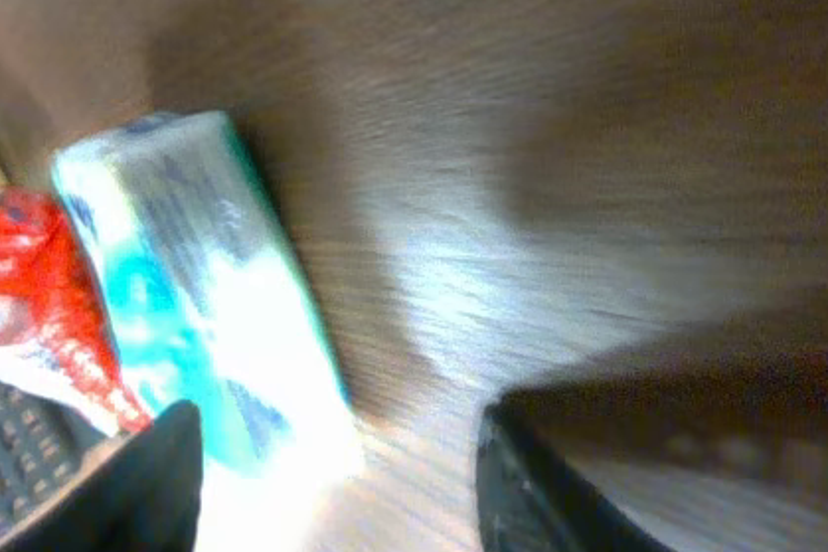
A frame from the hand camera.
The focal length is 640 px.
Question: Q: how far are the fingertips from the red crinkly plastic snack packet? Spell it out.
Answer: Twenty-three centimetres.

